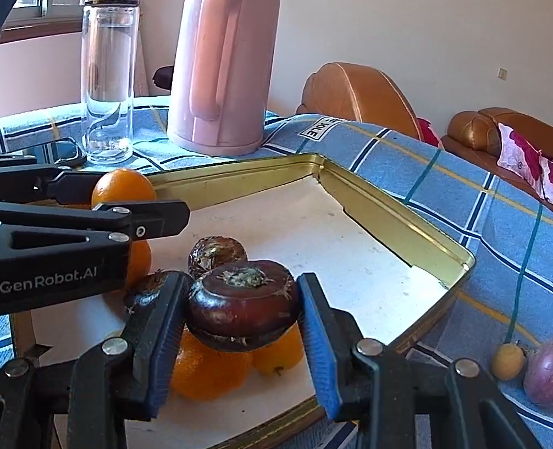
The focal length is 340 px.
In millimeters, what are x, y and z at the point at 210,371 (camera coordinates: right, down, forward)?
(-27, 65, 135)

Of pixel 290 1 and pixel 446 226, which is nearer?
pixel 446 226

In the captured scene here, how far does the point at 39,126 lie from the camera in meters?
0.349

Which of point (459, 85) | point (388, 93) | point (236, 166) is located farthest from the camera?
point (459, 85)

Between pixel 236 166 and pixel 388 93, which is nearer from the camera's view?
pixel 236 166

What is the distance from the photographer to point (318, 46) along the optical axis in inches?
84.98

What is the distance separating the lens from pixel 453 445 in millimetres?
52

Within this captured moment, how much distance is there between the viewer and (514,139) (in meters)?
1.897

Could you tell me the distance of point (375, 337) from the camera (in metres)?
0.208

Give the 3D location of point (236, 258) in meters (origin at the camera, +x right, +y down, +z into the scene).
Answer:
(-0.026, 0.022, 0.219)

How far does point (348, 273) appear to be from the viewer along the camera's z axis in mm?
259

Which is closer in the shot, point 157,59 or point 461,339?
point 461,339

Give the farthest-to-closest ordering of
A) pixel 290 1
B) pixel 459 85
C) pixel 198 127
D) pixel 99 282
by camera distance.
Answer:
1. pixel 459 85
2. pixel 290 1
3. pixel 198 127
4. pixel 99 282

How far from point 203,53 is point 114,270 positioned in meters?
0.276

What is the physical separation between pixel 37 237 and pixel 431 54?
2.703 meters

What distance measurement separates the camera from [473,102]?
7.449 feet

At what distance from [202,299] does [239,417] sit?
0.084 metres

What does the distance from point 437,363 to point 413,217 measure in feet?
0.400

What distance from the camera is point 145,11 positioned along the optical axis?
2.018 metres

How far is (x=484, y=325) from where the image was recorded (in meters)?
0.231

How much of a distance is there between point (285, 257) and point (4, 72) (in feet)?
4.752

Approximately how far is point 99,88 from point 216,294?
315mm

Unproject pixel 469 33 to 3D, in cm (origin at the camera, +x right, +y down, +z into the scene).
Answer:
(154.4, -140.7, 198.6)
